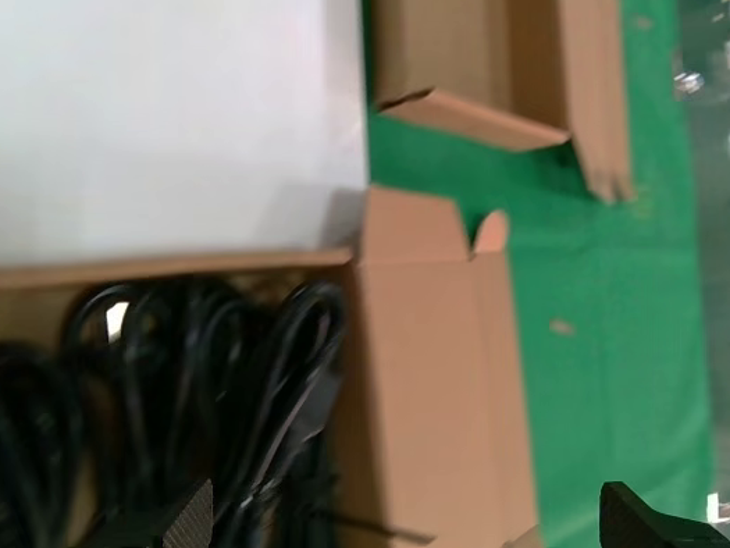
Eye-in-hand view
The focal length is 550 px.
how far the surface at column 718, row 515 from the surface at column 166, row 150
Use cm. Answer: ~83.6 centimeters
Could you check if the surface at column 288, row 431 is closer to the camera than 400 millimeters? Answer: yes
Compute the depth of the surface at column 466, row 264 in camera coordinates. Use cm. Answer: Approximately 43.4 centimeters.
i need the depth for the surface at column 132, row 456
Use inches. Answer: That's 9.6 inches.
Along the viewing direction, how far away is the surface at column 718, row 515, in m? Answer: 0.734 meters from the camera.
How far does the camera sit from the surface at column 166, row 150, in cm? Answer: Depth: 28.6 centimeters.
